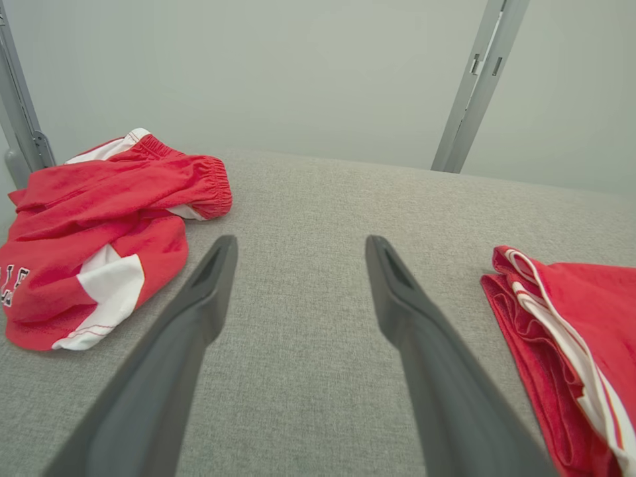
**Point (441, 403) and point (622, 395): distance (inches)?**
7.9 in

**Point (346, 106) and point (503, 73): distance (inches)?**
12.6 in

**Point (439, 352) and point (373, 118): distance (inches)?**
28.2 in

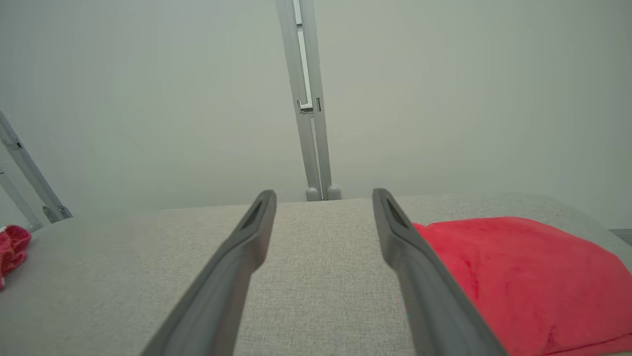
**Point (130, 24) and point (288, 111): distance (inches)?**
17.9 in

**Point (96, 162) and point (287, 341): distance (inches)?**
37.0 in

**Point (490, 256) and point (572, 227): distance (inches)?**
7.0 in

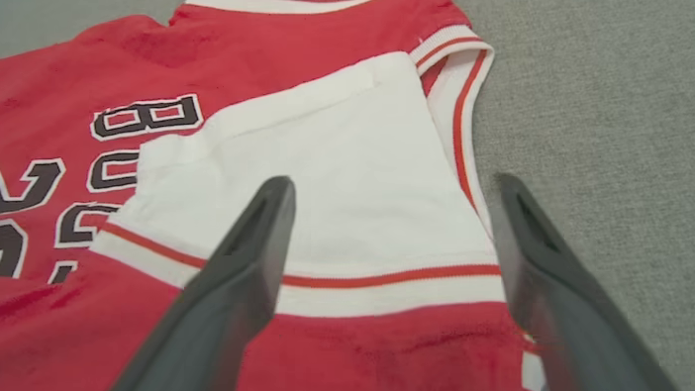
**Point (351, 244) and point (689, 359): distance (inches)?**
4.4 in

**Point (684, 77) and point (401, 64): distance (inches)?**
4.8 in

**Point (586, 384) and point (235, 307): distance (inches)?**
2.0 in

